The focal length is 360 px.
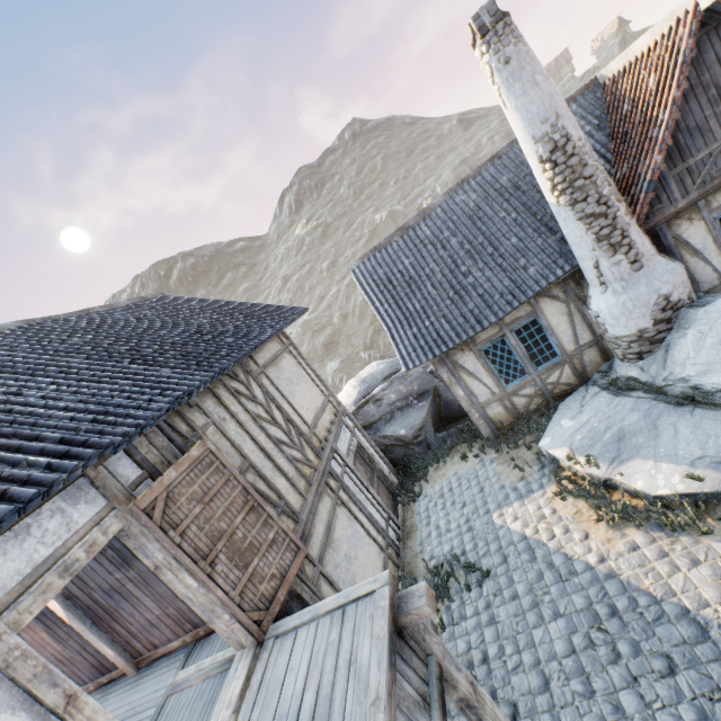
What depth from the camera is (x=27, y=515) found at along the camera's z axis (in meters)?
3.12

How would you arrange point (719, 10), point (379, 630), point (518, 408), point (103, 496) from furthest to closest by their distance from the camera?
1. point (518, 408)
2. point (719, 10)
3. point (103, 496)
4. point (379, 630)

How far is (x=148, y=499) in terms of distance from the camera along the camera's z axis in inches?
155

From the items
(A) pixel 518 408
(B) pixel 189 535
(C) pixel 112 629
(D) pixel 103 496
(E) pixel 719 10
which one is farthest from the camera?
(A) pixel 518 408

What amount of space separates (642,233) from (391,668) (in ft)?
27.1

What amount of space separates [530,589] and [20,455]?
7.05 metres

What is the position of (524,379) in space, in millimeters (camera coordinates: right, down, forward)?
(4209, 477, 9258)

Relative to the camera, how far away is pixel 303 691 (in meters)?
3.33

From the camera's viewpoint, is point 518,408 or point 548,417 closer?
point 548,417

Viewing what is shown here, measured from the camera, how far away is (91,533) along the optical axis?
3.48 m

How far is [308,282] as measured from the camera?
65.9 meters

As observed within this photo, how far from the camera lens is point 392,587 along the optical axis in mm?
3744

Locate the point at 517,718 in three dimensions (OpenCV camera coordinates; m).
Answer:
(2.05, 4.65, 4.69)

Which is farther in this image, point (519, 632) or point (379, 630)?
point (519, 632)

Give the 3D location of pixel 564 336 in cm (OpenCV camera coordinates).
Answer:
(501, -59, 883)

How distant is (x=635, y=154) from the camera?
7.32m

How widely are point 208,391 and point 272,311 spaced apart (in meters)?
4.35

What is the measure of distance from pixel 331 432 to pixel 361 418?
124 inches

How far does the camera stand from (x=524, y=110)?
6.62 metres

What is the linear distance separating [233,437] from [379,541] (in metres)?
4.17

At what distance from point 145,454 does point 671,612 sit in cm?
693

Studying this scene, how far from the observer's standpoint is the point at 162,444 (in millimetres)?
4676

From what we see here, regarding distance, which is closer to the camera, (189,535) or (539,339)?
(189,535)
